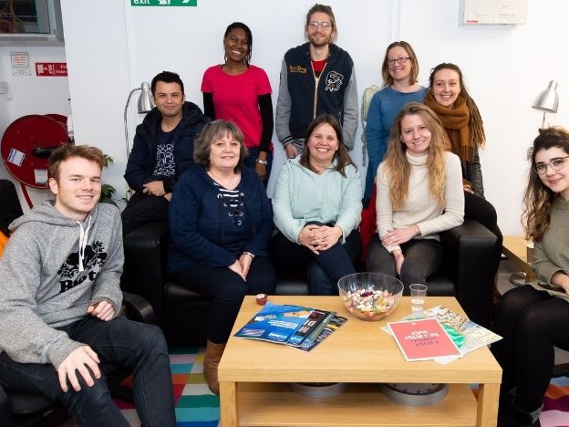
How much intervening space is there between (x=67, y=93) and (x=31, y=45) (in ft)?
1.55

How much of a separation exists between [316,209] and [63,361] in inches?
58.7

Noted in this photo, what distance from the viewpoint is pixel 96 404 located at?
1.53 metres

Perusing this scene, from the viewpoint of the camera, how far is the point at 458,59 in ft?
11.3

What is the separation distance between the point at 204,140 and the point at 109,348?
1.08 m

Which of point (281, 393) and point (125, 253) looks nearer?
point (281, 393)

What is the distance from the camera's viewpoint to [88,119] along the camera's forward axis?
3728 millimetres

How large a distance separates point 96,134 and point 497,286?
116 inches

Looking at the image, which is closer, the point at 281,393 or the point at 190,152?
the point at 281,393

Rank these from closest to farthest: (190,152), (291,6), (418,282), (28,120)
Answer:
(418,282), (190,152), (291,6), (28,120)

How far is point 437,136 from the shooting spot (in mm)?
2537

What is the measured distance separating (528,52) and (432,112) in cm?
138

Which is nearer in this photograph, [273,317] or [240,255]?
[273,317]

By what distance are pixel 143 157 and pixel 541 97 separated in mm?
2350

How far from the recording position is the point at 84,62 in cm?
364

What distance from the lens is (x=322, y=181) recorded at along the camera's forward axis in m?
2.67

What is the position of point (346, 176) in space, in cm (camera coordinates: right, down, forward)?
(33, -20, 269)

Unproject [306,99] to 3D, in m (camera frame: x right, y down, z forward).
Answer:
(0.14, -0.71, 3.20)

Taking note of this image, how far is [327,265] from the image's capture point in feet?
7.96

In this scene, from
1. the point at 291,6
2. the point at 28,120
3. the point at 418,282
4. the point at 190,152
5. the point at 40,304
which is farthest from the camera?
the point at 28,120

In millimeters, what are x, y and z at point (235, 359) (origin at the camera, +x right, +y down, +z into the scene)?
(-152, 454, 1602)

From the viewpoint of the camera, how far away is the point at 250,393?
1.84 meters

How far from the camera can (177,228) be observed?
241 cm
